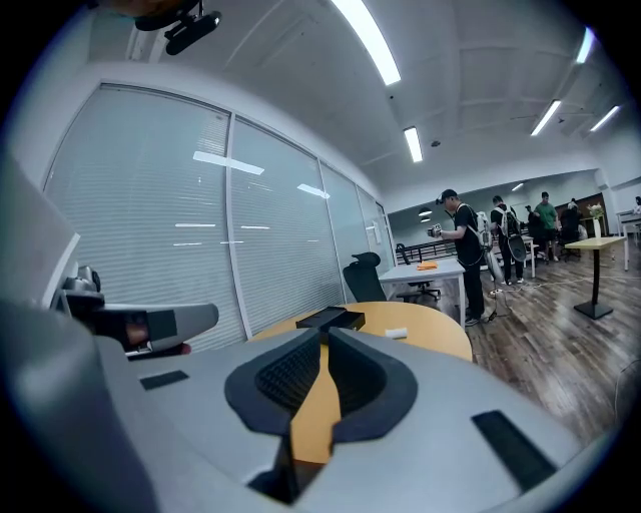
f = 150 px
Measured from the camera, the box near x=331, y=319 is 70 cm away.
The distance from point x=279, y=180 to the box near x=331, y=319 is 115 cm.
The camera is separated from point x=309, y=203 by 147 cm.
